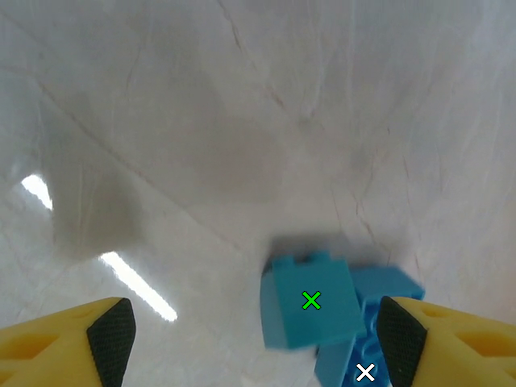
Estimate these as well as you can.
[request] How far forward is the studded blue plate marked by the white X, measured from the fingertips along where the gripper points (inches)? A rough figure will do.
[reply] Approximately 1 in.
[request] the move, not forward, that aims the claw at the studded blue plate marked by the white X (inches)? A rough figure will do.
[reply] Translate 2 in right and 3 in down.
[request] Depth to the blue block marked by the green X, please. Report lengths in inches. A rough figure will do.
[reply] 5 in from the camera.
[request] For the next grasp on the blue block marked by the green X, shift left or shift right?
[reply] Right for the blue block marked by the green X.
